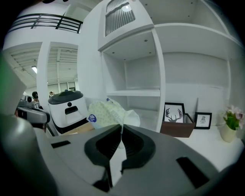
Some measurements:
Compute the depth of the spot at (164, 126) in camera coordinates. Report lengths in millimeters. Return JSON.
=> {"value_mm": 248}
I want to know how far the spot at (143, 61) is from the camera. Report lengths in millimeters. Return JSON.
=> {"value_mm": 376}
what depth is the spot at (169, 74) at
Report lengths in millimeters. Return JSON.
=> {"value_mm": 316}
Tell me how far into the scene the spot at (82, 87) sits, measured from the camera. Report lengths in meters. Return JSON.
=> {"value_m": 1.093}
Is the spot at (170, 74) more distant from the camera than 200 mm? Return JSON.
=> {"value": true}
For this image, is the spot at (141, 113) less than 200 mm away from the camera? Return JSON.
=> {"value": false}
